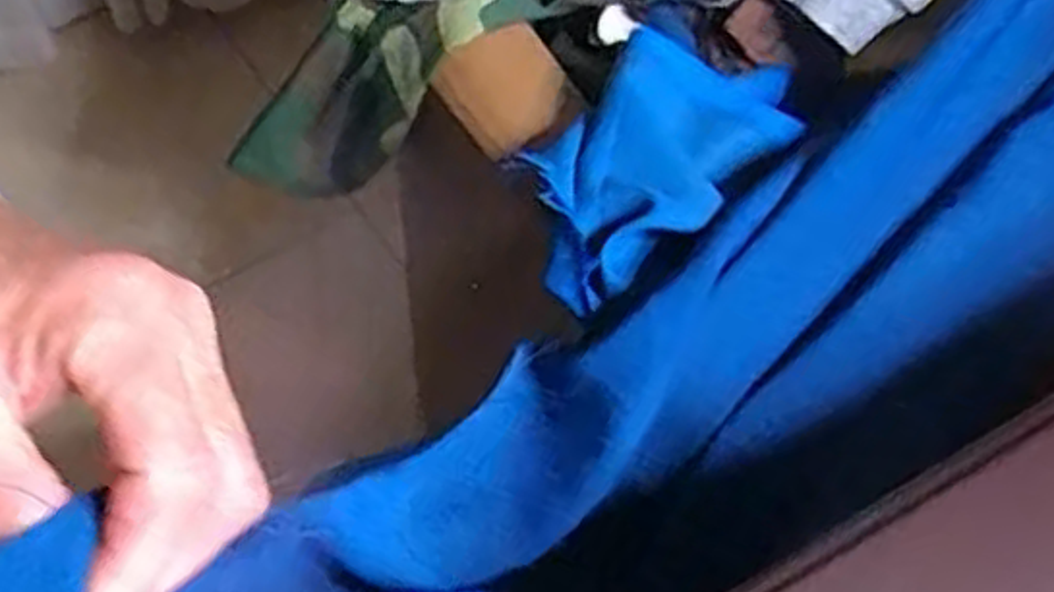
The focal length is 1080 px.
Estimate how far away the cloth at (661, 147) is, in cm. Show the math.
Edges: (550, 292), (783, 69)
True size ≈ 17.6 cm
Apparent size = √((783 - 550)² + (292 - 69)²) = 323 px
Depth = focal length · true size / apparent size = 1080 · 17.6 / 323 = 58.8 cm
